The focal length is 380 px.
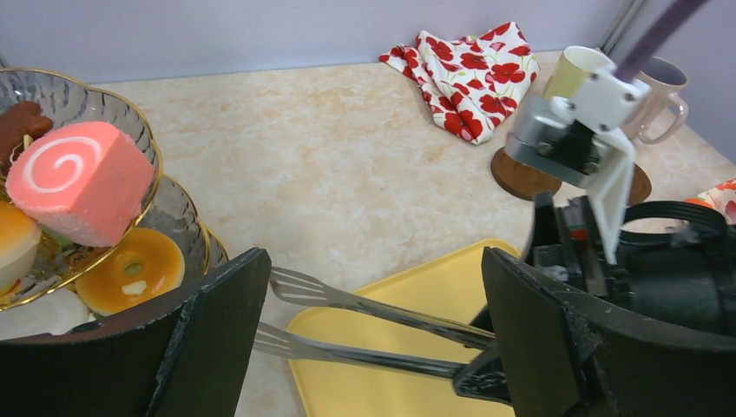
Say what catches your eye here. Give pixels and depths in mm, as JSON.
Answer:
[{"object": "orange tart", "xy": [130, 268], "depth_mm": 276}, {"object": "roll", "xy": [77, 182], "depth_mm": 176}]

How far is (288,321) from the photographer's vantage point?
405 millimetres

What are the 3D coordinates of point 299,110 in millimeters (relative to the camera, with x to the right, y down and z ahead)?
(-123, -160, 614)

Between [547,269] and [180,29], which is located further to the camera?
[180,29]

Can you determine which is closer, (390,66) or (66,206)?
(66,206)

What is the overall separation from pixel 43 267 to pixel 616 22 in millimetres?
1100

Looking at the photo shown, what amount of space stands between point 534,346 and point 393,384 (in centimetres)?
30.9

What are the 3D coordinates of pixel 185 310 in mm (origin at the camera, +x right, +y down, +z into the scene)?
(-43, 23, 85)

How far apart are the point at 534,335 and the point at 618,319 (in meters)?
0.027

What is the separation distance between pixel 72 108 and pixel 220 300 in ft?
0.684

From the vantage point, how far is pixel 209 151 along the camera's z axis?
1.763 ft

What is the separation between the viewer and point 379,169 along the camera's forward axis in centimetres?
55.6

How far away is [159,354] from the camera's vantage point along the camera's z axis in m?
0.072

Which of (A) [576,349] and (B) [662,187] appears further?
(B) [662,187]

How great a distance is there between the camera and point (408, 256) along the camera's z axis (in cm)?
47.2

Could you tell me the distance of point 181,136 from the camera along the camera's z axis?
1.798ft

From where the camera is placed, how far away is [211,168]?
0.518m

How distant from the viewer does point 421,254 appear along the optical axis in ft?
1.561
